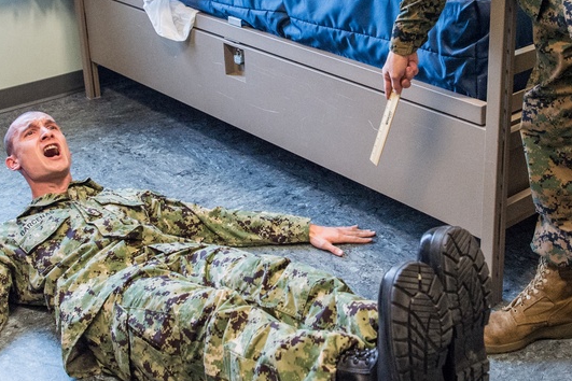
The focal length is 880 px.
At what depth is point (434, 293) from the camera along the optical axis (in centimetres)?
120

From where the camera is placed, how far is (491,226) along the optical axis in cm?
185

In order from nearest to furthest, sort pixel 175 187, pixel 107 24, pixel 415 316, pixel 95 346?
pixel 415 316, pixel 95 346, pixel 175 187, pixel 107 24

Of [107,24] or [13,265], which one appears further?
[107,24]

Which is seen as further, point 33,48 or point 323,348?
point 33,48

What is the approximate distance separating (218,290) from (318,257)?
0.63 m

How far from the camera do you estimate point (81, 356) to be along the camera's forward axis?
1.71 m

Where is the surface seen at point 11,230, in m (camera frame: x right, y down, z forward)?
(-0.57, 0.08, 1.84)

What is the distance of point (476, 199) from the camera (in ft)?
6.19

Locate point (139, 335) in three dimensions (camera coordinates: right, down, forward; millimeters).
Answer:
(-251, 248, 1524)

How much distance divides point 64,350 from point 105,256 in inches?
7.7

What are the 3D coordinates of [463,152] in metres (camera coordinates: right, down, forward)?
(0.38, -0.08, 1.88)

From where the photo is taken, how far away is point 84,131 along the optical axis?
2990 mm

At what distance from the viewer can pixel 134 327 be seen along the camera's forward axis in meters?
1.53

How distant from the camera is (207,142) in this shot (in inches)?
112

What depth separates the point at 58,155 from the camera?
6.29 feet

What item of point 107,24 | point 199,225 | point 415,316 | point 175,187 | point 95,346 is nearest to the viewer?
point 415,316

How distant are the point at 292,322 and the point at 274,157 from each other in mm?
1238

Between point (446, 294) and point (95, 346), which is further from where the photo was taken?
point (95, 346)

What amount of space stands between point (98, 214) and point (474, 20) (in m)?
0.87

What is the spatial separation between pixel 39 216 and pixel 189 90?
1.09 m

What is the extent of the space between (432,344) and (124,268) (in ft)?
2.39

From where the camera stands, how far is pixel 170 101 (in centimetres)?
323
